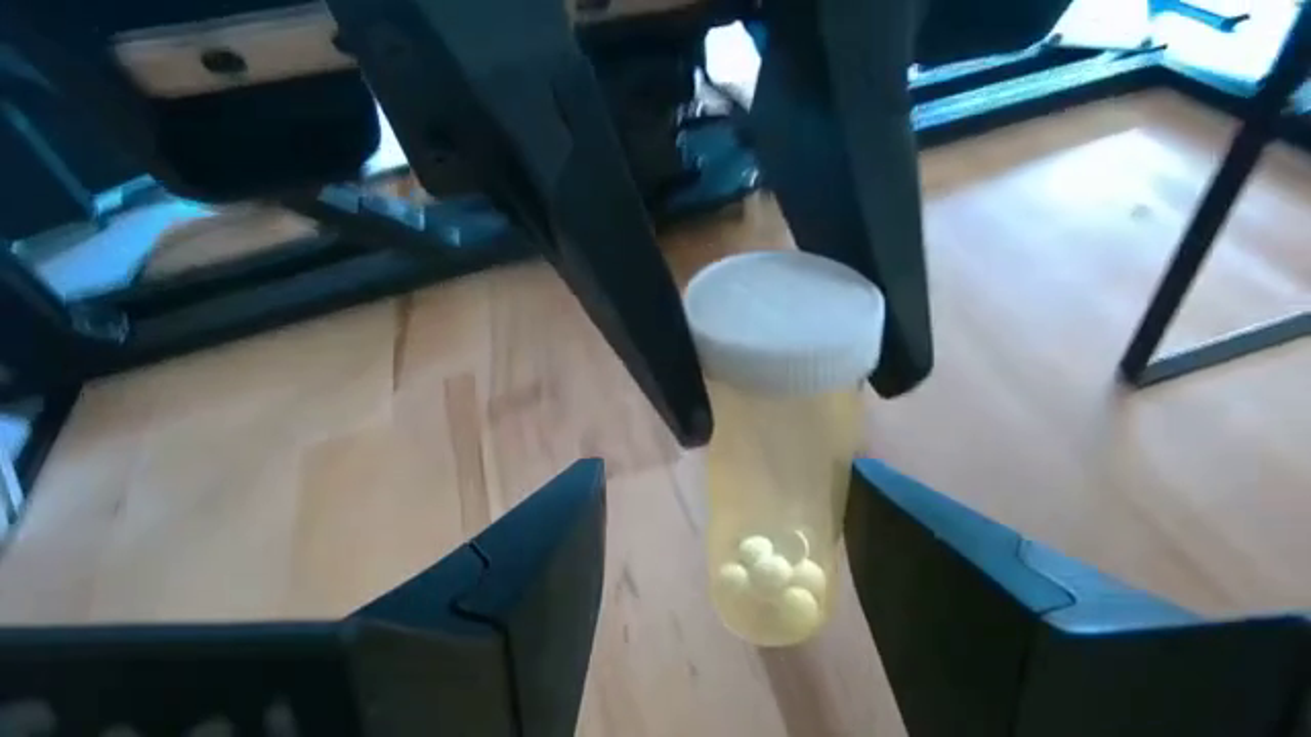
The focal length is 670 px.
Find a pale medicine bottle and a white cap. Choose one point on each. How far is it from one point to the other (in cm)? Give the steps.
Pale medicine bottle: at (822, 336), depth: about 8.7 cm
White cap: at (752, 316), depth: about 9.2 cm
Difference in the image plane: about 0.9 cm
Depth difference = 9.2 - 8.7 = 0.5 cm
Distance = sqrt(difference in the image plane^2 + depth difference^2) = sqrt(0.9^2 + 0.5^2) = 1.0 cm
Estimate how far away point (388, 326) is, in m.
0.385
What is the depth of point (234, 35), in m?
0.103
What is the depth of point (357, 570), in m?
0.275
